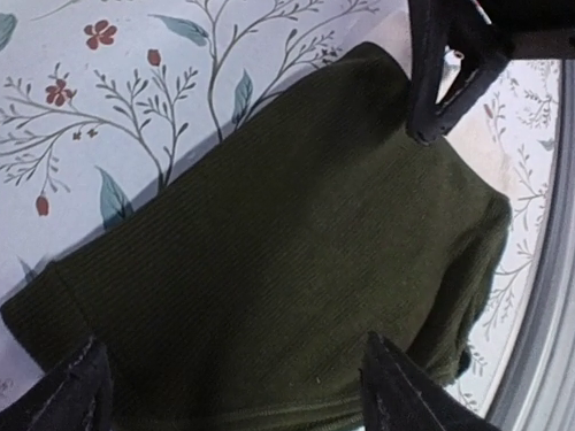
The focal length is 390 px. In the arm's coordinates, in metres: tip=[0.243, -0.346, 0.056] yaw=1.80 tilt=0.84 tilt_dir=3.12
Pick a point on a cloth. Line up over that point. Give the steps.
Cloth: pixel (234, 314)
Going straight down, the gripper lands at: (206, 343)
Offset right in the image ≈ 0.011 m
Offset up in the image ≈ 0.011 m
Image right, in the arm's axes = (cos(yaw), sin(yaw)) = (cos(1.80), sin(1.80)) = (-0.227, 0.974)
Image up, in the arm's axes = (-sin(yaw), cos(yaw)) = (-0.974, -0.227)
Move = offset right × image right + offset up × image up = 0.011 × (-0.227, 0.974) + 0.011 × (-0.974, -0.227) = (-0.013, 0.008) m
Goal = tip + move = (0.243, -0.346) + (-0.013, 0.008) = (0.230, -0.338) m
Distance to move = √((-0.013)² + 0.008²) = 0.015 m
Lined up already (within 0.02 m)? 0.015 < 0.02, so yes
